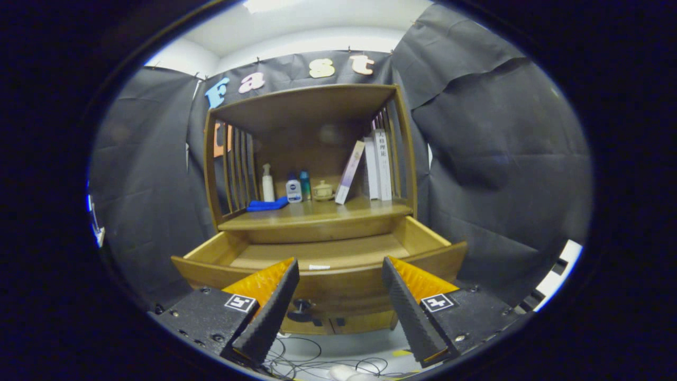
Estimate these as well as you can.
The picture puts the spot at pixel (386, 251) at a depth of 41 centimeters.
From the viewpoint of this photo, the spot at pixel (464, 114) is 58 centimeters away.
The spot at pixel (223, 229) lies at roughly 37 centimeters from the camera.
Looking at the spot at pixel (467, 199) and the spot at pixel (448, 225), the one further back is the spot at pixel (448, 225).
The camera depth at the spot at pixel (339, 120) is 66 centimeters.
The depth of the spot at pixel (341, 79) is 108 centimeters.
